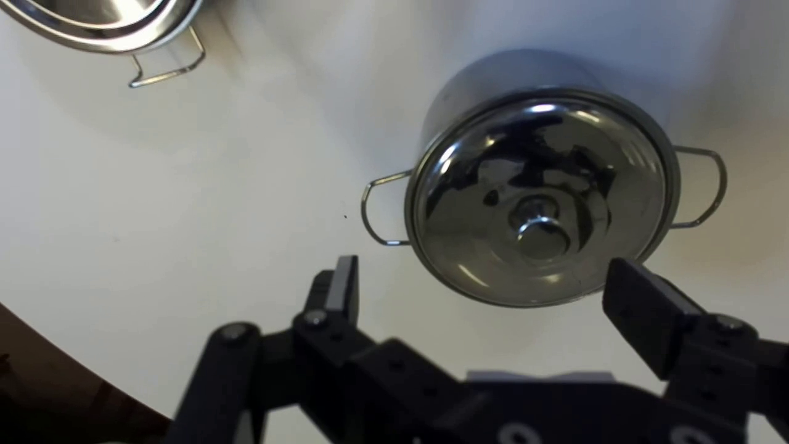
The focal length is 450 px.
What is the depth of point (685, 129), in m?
0.215
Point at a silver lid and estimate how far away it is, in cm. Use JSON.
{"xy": [468, 246], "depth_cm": 16.7}
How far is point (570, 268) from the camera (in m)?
0.169
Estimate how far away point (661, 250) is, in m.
0.253
